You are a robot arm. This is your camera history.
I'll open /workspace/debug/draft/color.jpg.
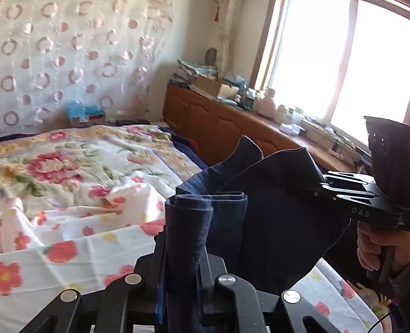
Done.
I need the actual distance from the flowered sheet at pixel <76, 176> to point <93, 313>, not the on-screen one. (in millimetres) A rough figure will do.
Around 880 millimeters.
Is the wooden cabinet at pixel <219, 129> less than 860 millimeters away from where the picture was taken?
No.
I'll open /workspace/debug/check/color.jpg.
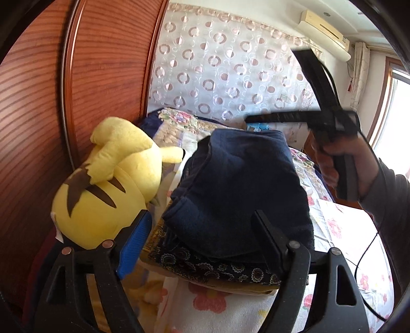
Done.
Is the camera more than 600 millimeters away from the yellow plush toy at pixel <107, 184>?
No.
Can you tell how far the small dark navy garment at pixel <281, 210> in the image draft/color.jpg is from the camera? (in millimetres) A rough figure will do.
Around 184 millimeters.
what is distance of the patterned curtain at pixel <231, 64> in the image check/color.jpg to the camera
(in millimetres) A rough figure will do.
Around 1528 millimeters.
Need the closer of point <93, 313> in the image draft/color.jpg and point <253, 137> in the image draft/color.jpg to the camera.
Point <93, 313> in the image draft/color.jpg.
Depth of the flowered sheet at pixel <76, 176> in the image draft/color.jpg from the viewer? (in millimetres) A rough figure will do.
Around 776 millimeters.
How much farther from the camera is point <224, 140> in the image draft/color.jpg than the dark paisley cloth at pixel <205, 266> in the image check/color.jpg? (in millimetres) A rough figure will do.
1544 millimeters.
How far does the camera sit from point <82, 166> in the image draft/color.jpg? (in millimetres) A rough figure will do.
Around 843 millimeters.
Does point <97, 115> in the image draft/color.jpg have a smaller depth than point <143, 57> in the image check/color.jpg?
No.
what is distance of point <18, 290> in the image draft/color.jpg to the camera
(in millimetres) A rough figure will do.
Around 150 millimeters.
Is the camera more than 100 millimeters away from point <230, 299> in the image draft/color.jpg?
No.
